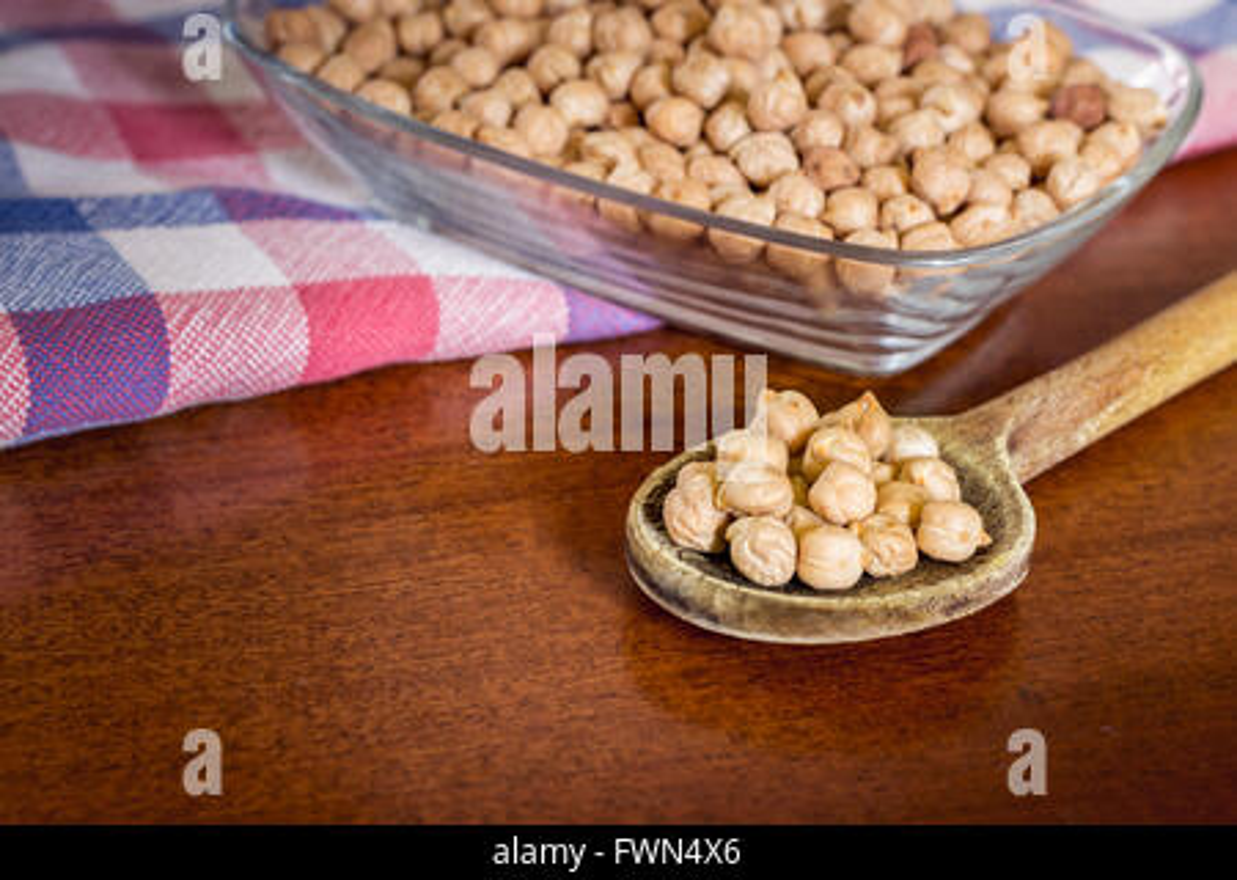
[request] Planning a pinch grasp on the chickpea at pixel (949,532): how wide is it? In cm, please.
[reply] Approximately 0.8 cm.
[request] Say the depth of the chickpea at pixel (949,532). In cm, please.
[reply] Approximately 30.5 cm.
